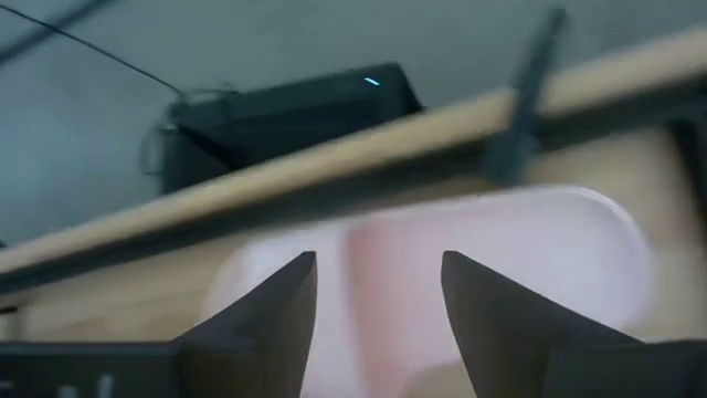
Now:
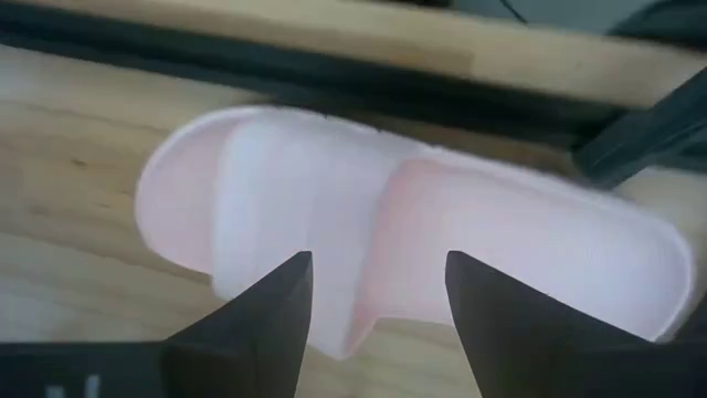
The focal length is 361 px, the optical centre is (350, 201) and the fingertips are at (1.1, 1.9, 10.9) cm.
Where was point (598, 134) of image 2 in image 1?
[479, 155]
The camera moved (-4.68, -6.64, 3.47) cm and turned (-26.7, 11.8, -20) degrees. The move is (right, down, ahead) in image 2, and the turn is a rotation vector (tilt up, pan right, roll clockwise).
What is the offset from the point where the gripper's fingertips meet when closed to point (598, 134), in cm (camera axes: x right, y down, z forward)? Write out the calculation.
In image 1: (479, 155)
Lens distortion: small
With the camera's turn undone = (479, 155) rotated by (26.7, -11.8, 20) degrees = (453, 14)
Shift in x = 453 - 598 = -145 px
Pixels from centre = 453 - 350 = 103 px
Depth = (focal length * move right - pixels from centre * move ahead) / shift = (361 * (-4.68) - 103 * 3.47) / (-145) = (-1689.48 - 357.41) / (-145) = -2046.89 / (-145) = 14.1 cm
Right of the camera = (x - centre x) * depth / focal length = (598 - 350) * 14.1 / 361 = 9.7 cm
Down from the camera = (y - centre y) * depth / focal length = (134 - 201) * 14.1 / 361 = -2.6 cm
From the fingertips = (right, down, depth) - fingertips = (9.7, -2.6, 14.1) - (1.1, 1.9, 10.9) = (8.6, -4.5, 3.2) cm
Between the fingers? no
